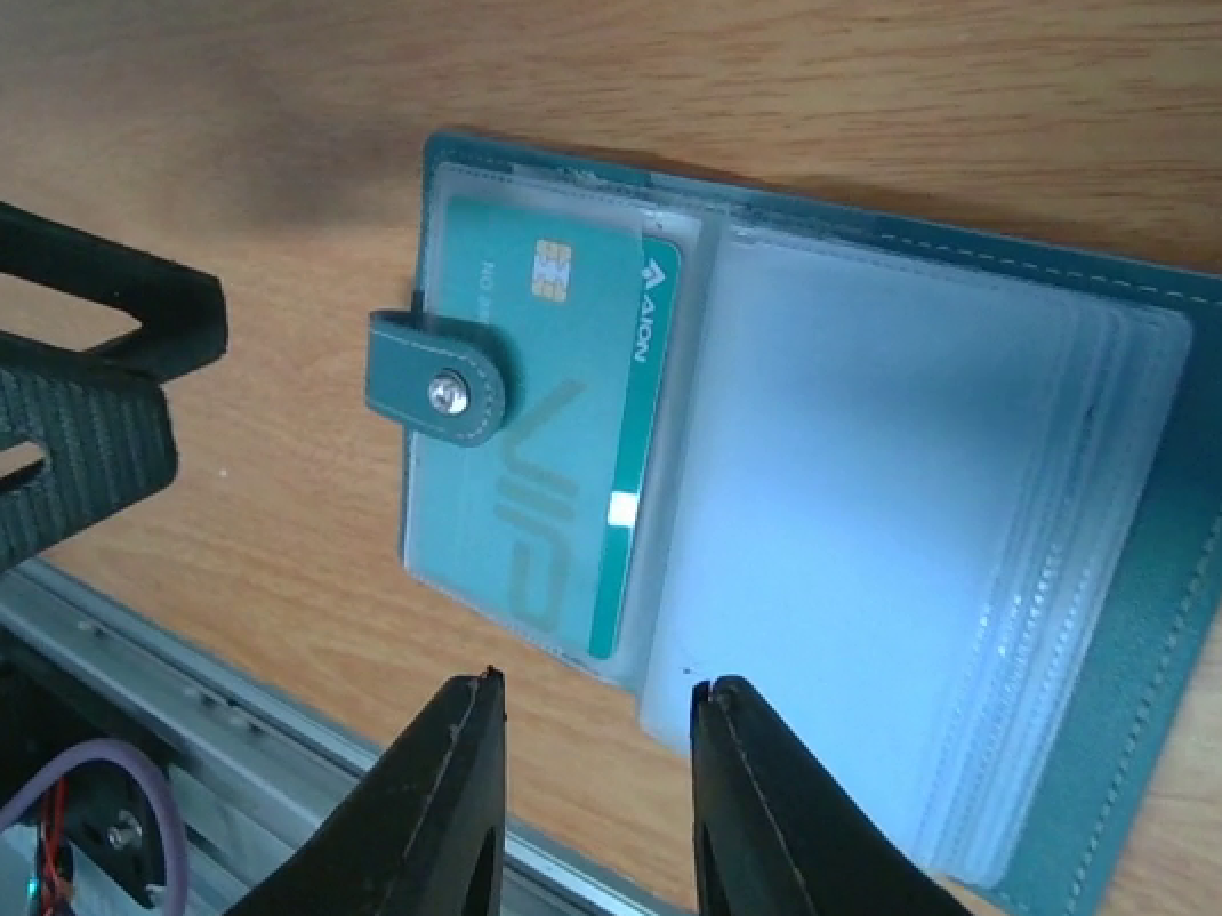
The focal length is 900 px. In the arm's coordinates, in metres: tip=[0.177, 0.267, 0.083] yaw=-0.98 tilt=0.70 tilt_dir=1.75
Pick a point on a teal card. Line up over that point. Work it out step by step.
Teal card: at (519, 524)
Going straight down, the gripper lands at: (837, 557)
Offset right in the image ≈ -0.068 m
Offset up in the image ≈ -0.008 m, after correcting for the viewing angle (in raw pixels, the point is above the landing spot)
Image right, in the arm's axes = (cos(yaw), sin(yaw)) = (cos(-0.98), sin(-0.98)) = (0.557, -0.830)
Image up, in the arm's axes = (-sin(yaw), cos(yaw)) = (0.830, 0.557)
Move = offset right × image right + offset up × image up = -0.068 × (0.557, -0.830) + (-0.008) × (0.830, 0.557) = (-0.045, 0.052) m
Target = tip + move = (0.177, 0.267) + (-0.045, 0.052) = (0.132, 0.319) m
Length of the move = √((-0.045)² + 0.052²) = 0.069 m
Lined up before the move (within 0.02 m)? 0.069 ≥ 0.02, so no
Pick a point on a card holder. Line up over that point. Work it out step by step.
Card holder: at (926, 478)
Going straight down, the gripper lands at: (837, 557)
Offset right in the image ≈ 0.014 m
Offset up in the image ≈ 0.016 m
Image right, in the arm's axes = (cos(yaw), sin(yaw)) = (cos(-0.98), sin(-0.98)) = (0.557, -0.830)
Image up, in the arm's axes = (-sin(yaw), cos(yaw)) = (0.830, 0.557)
Move = offset right × image right + offset up × image up = 0.014 × (0.557, -0.830) + 0.016 × (0.830, 0.557) = (0.021, -0.003) m
Target = tip + move = (0.177, 0.267) + (0.021, -0.003) = (0.198, 0.264) m
Length of the move = √(0.021² + (-0.003)²) = 0.021 m
Lined up before the move (within 0.02 m)? 0.021 ≥ 0.02, so no
